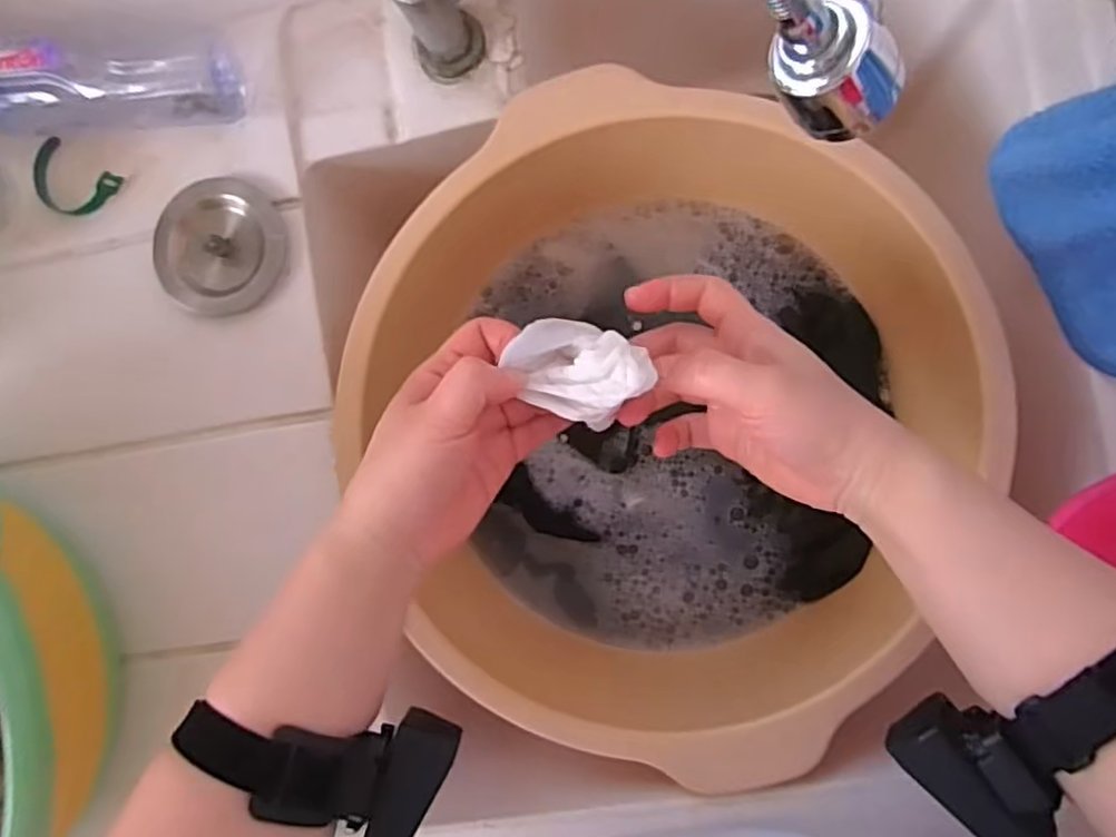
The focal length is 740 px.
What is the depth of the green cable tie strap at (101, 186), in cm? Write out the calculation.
Edges: (39, 147), (117, 194)
Actual size: about 5.9 cm
Size in the image = sqrt((117 - 39)^2 + (194 - 147)^2) = 91 px
Depth = focal length * actual size / size in the image = 740 * 5.9 / 91 = 48.0 cm
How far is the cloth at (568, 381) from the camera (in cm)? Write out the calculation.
Edges: (510, 341), (641, 396)
Actual size: about 6.5 cm
Size in the image = sqrt((641 - 510)^2 + (396 - 341)^2) = 142 px
Depth = focal length * actual size / size in the image = 740 * 6.5 / 142 = 33.9 cm
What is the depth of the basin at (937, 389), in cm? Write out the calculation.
Edges: (861, 141), (558, 746)
Actual size: about 43.4 cm
Size in the image = sqrt((861 - 558)^2 + (746 - 141)^2) = 677 px
Depth = focal length * actual size / size in the image = 740 * 43.4 / 677 = 47.4 cm
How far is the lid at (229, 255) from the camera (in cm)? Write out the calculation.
Edges: (221, 176), (221, 316)
Actual size: about 8.8 cm
Size in the image = 316 - 176 = 140 px
Depth = focal length * actual size / size in the image = 740 * 8.8 / 140 = 46.5 cm
